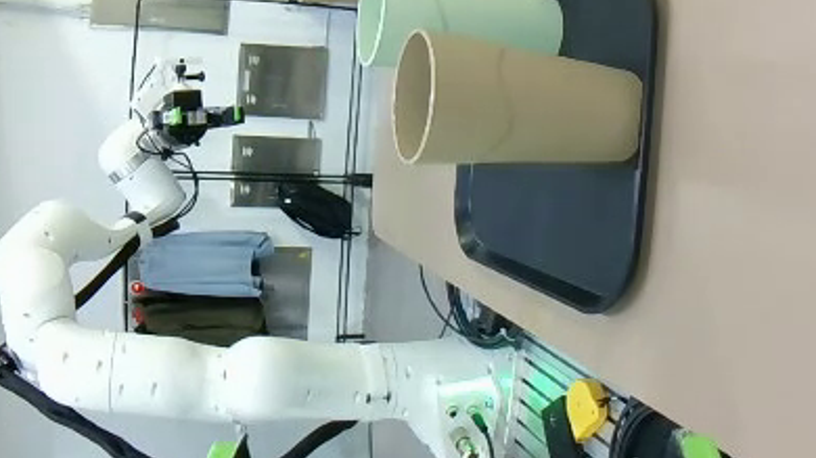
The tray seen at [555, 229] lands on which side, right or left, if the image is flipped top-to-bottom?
right

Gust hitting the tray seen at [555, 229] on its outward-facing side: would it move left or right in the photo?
left

